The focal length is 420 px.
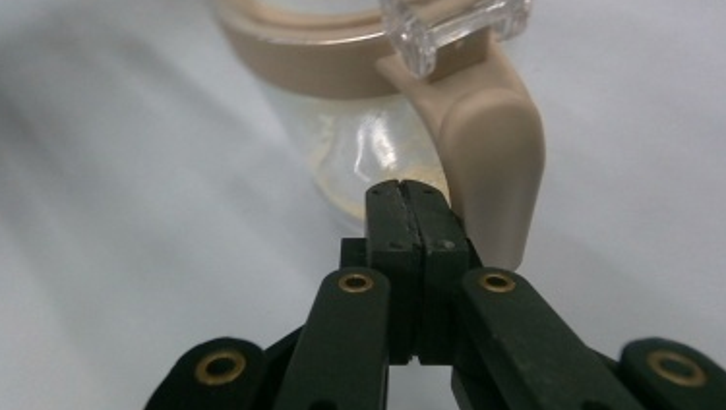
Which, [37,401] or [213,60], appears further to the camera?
[213,60]

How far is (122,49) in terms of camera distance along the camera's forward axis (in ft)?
0.79

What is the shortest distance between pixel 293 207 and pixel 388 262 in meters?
0.10

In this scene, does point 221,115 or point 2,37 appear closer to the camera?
point 221,115

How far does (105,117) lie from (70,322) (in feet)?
0.35

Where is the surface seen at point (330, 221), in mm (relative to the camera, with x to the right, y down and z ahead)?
(-13, 6, 164)

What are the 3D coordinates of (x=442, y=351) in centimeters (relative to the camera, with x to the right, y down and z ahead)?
(1.4, 2.6, 7.5)

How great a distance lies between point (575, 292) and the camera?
134 millimetres

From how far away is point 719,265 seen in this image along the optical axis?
128 millimetres

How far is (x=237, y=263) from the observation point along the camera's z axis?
0.540ft

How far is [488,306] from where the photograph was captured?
63 millimetres

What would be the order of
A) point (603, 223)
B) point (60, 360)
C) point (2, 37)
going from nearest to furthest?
1. point (603, 223)
2. point (60, 360)
3. point (2, 37)

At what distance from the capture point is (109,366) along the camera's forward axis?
15.7 cm

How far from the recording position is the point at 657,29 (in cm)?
17.0

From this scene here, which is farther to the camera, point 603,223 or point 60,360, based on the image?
point 60,360

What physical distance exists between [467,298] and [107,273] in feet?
0.54

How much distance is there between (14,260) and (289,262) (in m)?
0.13

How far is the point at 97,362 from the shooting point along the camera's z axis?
0.16m

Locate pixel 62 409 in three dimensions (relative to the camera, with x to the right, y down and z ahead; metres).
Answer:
(-0.108, 0.074, 0.154)

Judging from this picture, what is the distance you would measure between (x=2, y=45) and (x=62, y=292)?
19.6 cm

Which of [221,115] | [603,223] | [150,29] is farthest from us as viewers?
[150,29]

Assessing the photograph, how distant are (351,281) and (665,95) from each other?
0.15 meters

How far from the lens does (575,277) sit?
0.14 metres
